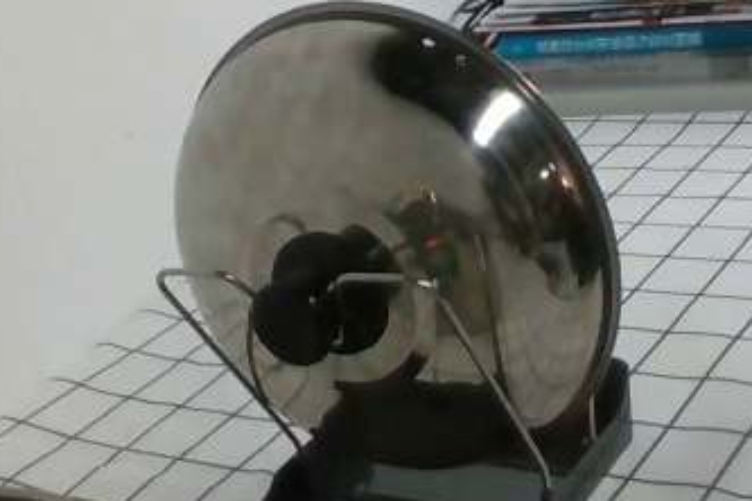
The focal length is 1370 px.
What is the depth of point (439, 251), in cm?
52.2
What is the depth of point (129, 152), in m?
0.852
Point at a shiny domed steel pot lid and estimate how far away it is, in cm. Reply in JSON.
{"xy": [362, 138], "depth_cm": 51.7}
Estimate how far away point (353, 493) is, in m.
0.623
